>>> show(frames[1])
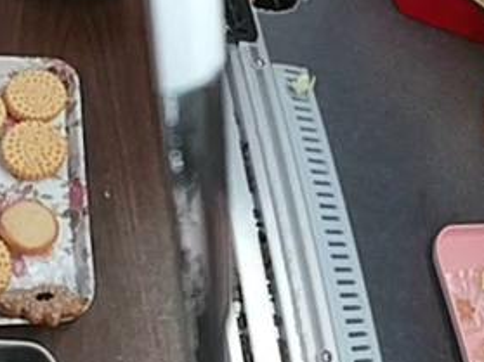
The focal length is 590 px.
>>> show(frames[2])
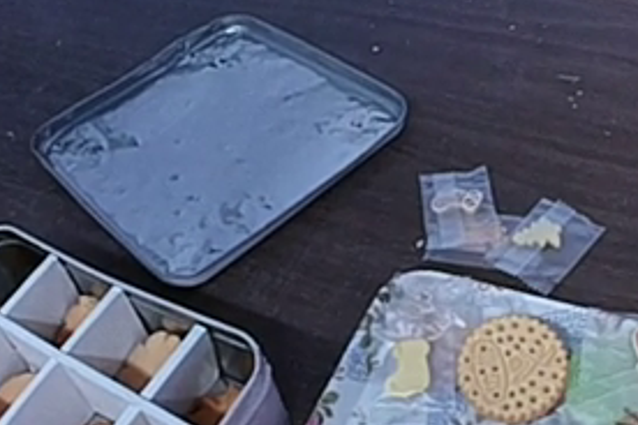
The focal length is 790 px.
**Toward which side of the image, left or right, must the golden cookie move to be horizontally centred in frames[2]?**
Left.

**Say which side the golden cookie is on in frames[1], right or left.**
Left.

